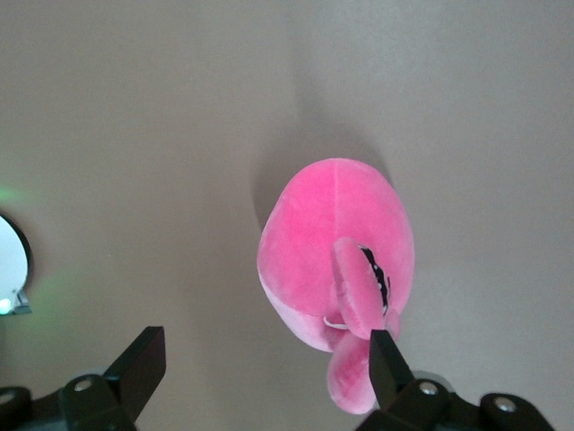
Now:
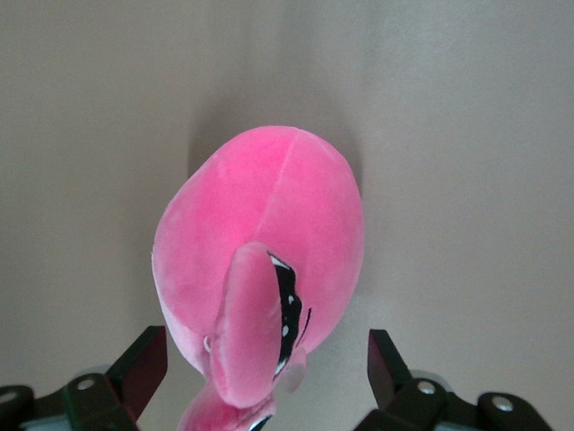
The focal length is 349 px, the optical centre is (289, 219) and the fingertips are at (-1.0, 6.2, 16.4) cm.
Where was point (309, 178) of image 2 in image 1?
[356, 189]
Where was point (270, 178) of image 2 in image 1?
[330, 198]
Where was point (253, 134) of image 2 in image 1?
[305, 172]
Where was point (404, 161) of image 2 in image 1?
[417, 155]
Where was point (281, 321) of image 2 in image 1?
[376, 278]
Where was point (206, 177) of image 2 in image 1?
[285, 212]
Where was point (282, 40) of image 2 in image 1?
[299, 101]
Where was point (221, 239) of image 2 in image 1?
[313, 247]
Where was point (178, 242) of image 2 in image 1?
[283, 261]
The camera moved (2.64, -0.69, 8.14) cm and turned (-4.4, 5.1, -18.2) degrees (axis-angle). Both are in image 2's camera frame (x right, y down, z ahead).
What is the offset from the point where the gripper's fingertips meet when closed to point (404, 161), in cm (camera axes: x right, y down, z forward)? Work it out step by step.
Match in image 1: (417, 155)
Lens distortion: small
Corrected for the turn = (417, 155) rotated by (4.4, -5.1, 18.2) degrees = (402, 168)
Shift in y = 168 - 161 = 7 px, too small to triangulate
Estimated depth: about 27.1 cm
Right of the camera = (x - centre x) * depth / focal length = (404 - 289) * 27.1 / 349 = 8.9 cm
Down from the camera = (y - centre y) * depth / focal length = (161 - 219) * 27.1 / 349 = -4.5 cm
Offset = (right, down, depth) - fingertips = (8.9, -4.5, 27.1) - (-1.0, 6.2, 16.4) = (9.9, -10.7, 10.7) cm
Between the fingers? no
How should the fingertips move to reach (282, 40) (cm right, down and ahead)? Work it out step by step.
Match in image 1: (299, 101)
Lens distortion: small
Corrected for the turn = (299, 101) rotated by (4.4, -5.1, 18.2) degrees = (310, 76)
Shift in y = 76 - 40 = 36 px
Pixels from centre = 76 - 219 = -143 px
Depth = (focal length * move down - pixels from centre * move ahead) / shift = (349 * (-0.69) - (-143) * 8.14) / 36 = (-240.81 - (-1164.02)) / 36 = 923.21 / 36 = 25.6 cm
Right of the camera = (x - centre x) * depth / focal length = (282 - 289) * 25.6 / 349 = -0.5 cm
Down from the camera = (y - centre y) * depth / focal length = (40 - 219) * 25.6 / 349 = -13.1 cm
Offset = (right, down, depth) - fingertips = (-0.5, -13.1, 25.6) - (-1.0, 6.2, 16.4) = (0.5, -19.3, 9.2) cm
Between the fingers? no
